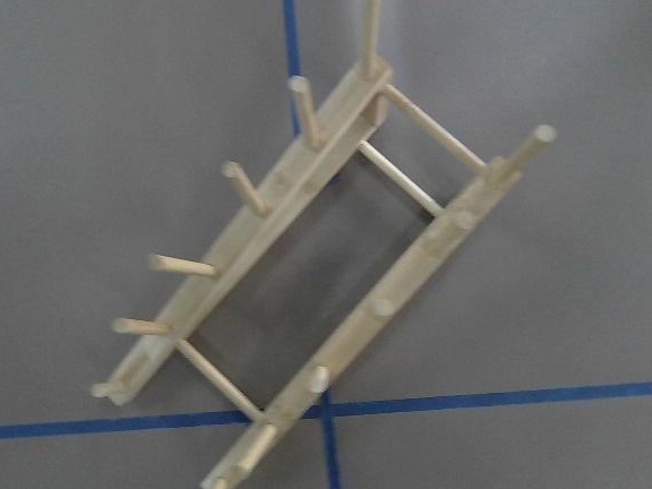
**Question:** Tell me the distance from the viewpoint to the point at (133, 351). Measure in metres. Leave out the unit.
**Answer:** 0.396

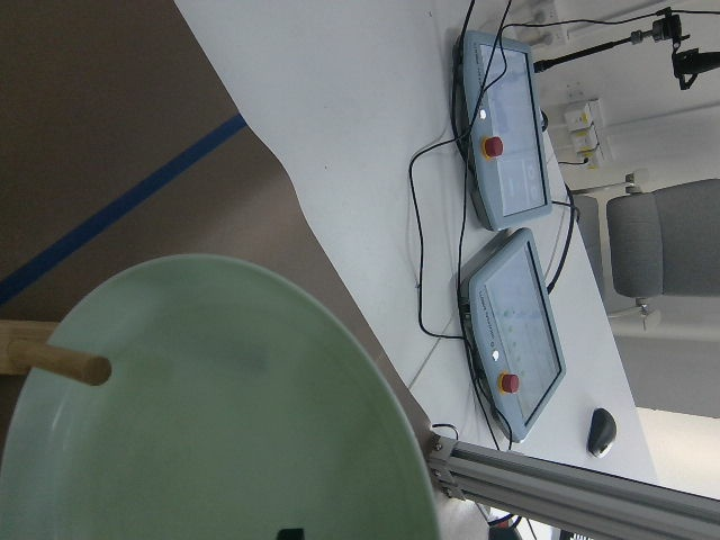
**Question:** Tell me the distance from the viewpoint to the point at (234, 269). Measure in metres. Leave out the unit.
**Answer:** 0.178

